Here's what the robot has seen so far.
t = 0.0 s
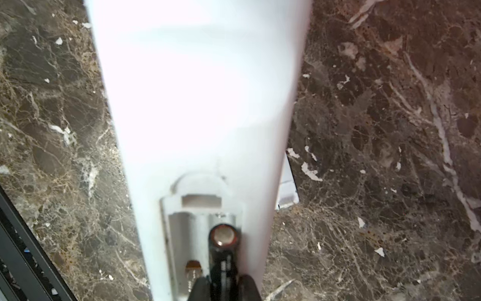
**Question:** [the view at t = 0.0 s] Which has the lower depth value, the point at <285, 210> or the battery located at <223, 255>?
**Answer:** The battery located at <223, 255>.

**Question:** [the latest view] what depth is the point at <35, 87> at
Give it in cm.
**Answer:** Approx. 23.2 centimetres.

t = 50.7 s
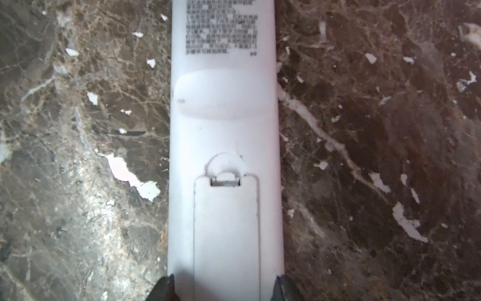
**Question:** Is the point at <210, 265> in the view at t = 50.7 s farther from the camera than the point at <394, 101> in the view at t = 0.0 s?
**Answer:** No.

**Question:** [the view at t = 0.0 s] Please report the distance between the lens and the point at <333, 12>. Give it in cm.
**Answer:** Approx. 22.2 centimetres.

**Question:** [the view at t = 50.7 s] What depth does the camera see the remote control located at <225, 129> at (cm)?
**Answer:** Approx. 10.8 centimetres.

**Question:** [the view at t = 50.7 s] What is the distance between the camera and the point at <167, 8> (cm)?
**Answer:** Approx. 13.3 centimetres.

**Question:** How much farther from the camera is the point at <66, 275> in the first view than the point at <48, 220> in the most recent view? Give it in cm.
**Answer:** 12.6 centimetres.

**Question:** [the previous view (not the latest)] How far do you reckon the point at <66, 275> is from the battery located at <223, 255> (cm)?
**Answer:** Approx. 24.5 centimetres.

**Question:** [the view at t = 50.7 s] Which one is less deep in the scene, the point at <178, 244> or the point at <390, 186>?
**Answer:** The point at <178, 244>.

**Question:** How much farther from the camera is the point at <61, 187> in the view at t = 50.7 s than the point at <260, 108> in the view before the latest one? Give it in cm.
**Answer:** 5.4 centimetres.

